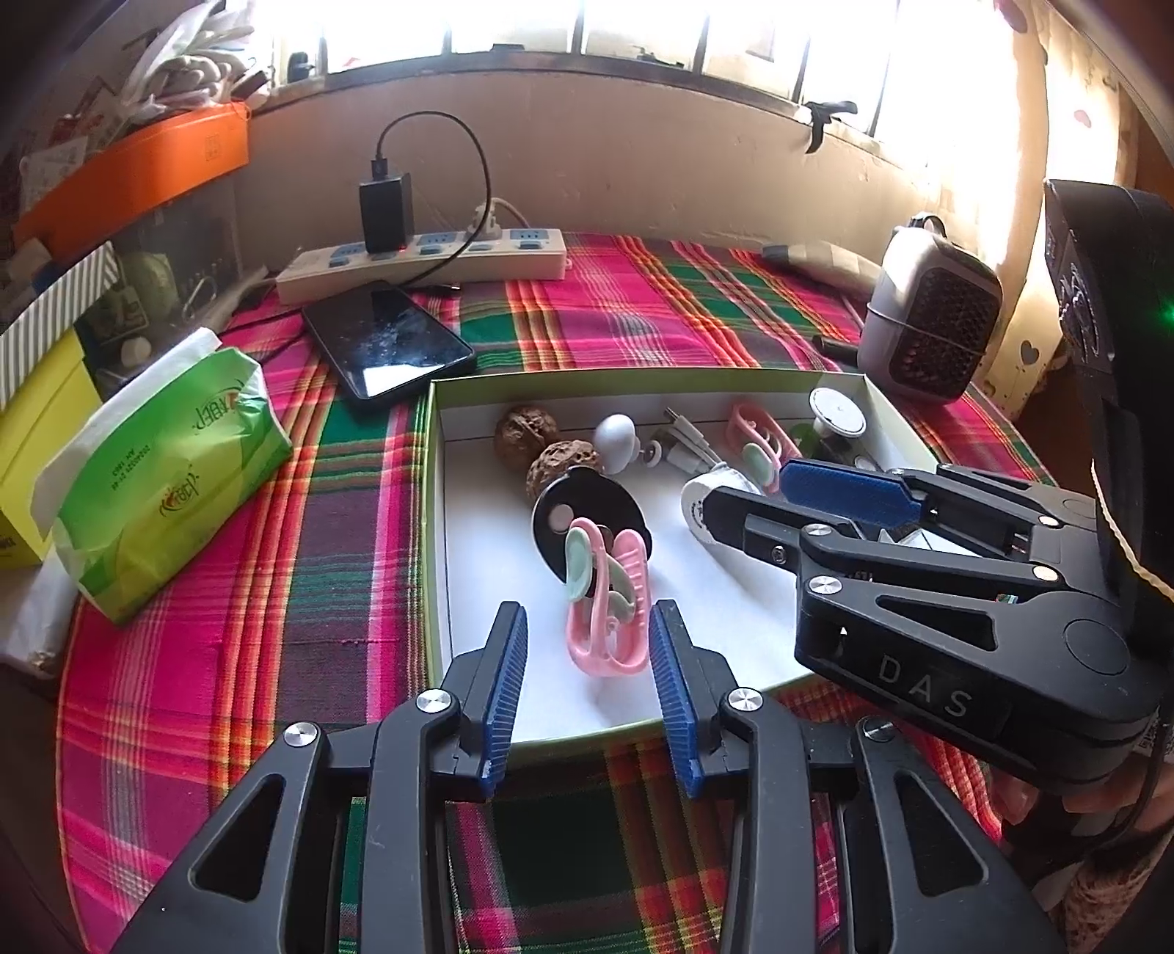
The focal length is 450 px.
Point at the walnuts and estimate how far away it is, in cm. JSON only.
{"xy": [558, 463], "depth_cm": 16.1}
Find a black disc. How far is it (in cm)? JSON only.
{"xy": [588, 507], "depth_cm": 15.1}
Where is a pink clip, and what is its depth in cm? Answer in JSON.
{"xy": [610, 610], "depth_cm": 13.1}
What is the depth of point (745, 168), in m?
0.414
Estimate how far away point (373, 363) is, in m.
0.228
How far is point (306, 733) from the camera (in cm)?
6.2
